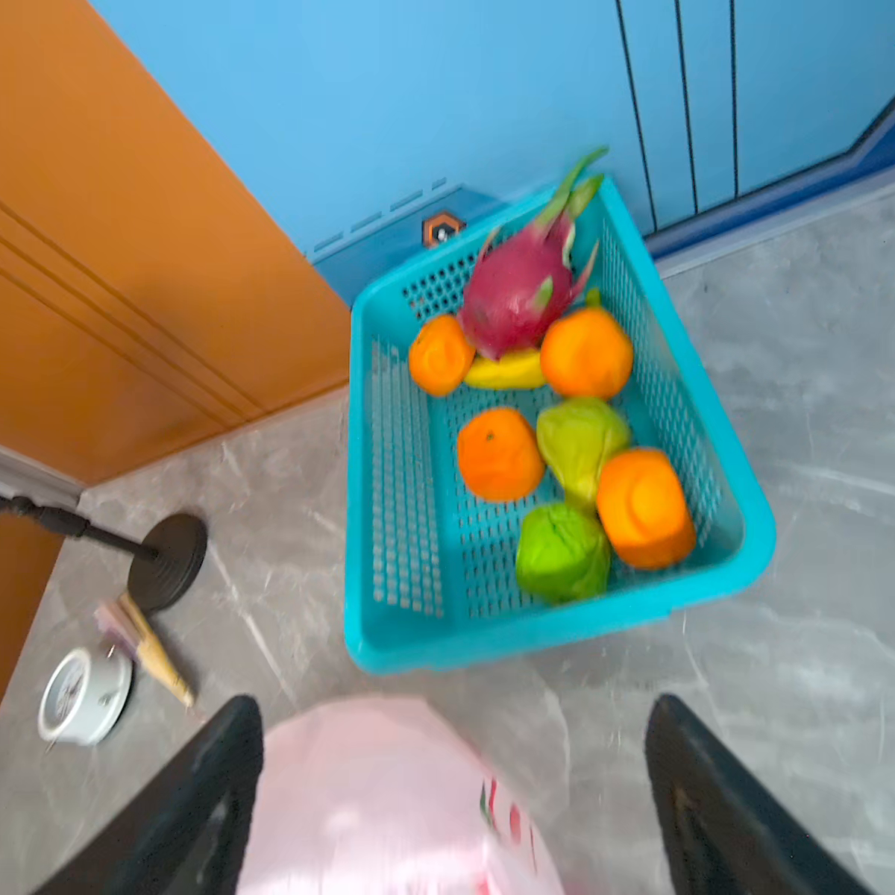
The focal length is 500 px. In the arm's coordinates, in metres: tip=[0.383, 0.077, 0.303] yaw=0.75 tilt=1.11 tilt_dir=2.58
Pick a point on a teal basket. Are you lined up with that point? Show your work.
Teal basket: at (526, 643)
Going straight down, the gripper lands at: (658, 764)
Gap right in the picture ≈ -0.045 m
Gap up in the picture ≈ 0.053 m
Picture right, in the arm's axes = (cos(yaw), sin(yaw)) = (cos(0.75), sin(0.75)) = (0.732, 0.682)
Picture up, in the arm's axes = (-sin(yaw), cos(yaw)) = (-0.682, 0.732)
Move = gap right · picture right + gap up · picture up = -0.045 · (0.732, 0.682) + 0.053 · (-0.682, 0.732) = (-0.069, 0.008) m
New position = tip + move = (0.383, 0.077) + (-0.069, 0.008) = (0.314, 0.085) m
Length of the move = √((-0.069)² + 0.008²) = 0.069 m
Lined up (within 0.02 m)? 0.069 ≥ 0.02, so no
